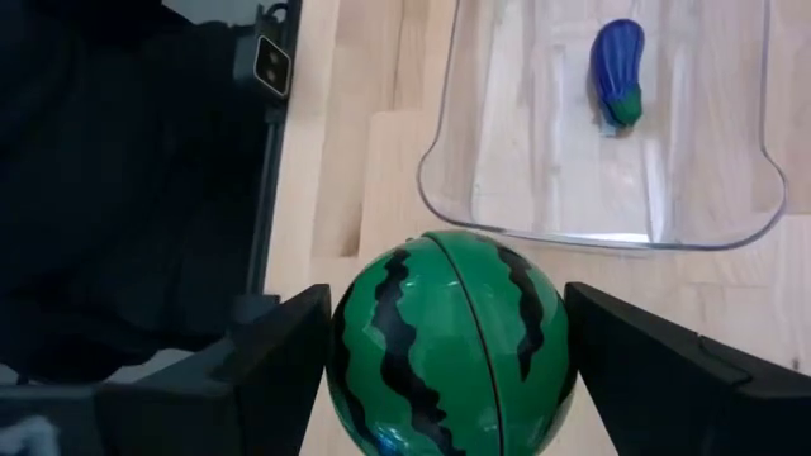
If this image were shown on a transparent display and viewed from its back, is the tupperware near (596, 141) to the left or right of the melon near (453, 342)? left
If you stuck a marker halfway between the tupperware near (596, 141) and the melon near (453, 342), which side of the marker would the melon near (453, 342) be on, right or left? left
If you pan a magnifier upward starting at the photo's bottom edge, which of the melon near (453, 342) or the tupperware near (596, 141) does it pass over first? the melon
